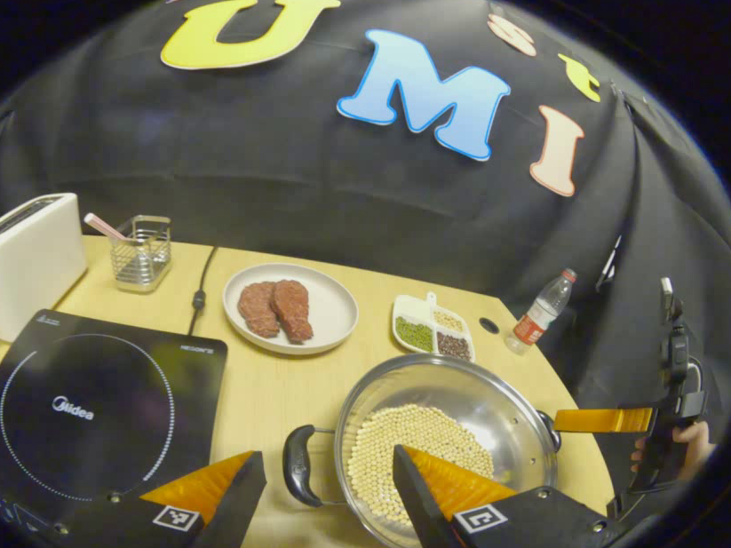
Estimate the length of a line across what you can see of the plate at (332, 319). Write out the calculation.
Real size ~ 21.5 cm
Edge pixels: (223, 298), (357, 320)
Apparent size = sqrt((357 - 223)**2 + (320 - 298)**2) = 136 px
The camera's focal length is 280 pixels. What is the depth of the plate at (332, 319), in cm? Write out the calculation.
Distance = focal length * real size / apparent size = 280 * 21.5 / 136 = 44.3 cm
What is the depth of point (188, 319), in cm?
38.8
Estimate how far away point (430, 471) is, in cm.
11.5
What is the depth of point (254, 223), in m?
0.572
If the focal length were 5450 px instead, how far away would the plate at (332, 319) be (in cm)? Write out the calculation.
Distance = focal length * real size / apparent size = 5450 * 21.5 / 136 = 861.6 cm
